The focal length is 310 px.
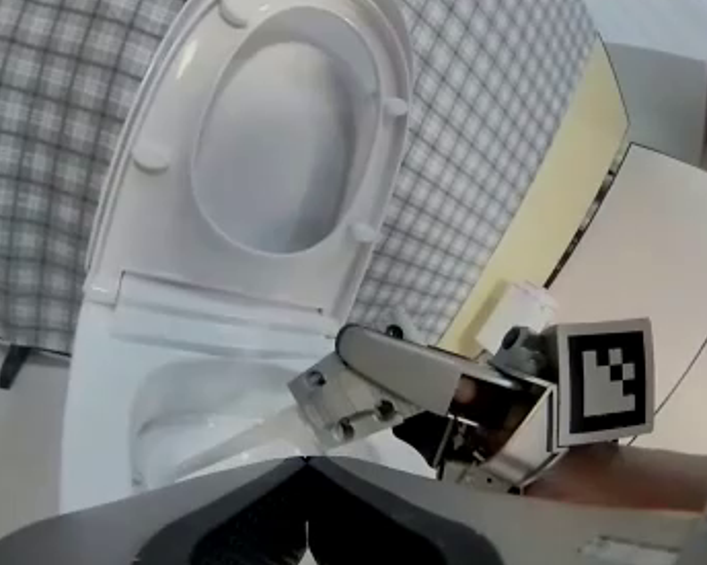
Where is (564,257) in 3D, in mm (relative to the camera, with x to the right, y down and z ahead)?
(1192, -140, 1644)

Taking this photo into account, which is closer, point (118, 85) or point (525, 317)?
point (118, 85)

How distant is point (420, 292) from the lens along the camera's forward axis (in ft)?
3.607

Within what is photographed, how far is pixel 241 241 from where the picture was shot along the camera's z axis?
1.372 ft

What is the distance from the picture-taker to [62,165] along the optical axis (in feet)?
1.291

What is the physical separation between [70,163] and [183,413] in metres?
0.495

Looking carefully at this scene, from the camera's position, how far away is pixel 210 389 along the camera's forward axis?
343 millimetres

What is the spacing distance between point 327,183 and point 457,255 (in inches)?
29.55

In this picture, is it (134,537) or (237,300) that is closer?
(134,537)

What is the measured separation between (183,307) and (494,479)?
1.126 ft

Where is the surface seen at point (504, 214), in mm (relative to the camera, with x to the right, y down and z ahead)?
(565, -250, 1125)

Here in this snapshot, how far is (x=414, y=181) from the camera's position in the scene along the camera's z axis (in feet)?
2.701

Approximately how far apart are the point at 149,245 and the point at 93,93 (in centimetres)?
36.1

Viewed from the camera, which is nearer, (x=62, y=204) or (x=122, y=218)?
(x=122, y=218)

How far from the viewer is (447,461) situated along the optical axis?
18.5 centimetres

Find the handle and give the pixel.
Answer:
(231,436)

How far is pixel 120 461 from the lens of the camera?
0.554 feet

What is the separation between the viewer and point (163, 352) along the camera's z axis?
29.0cm
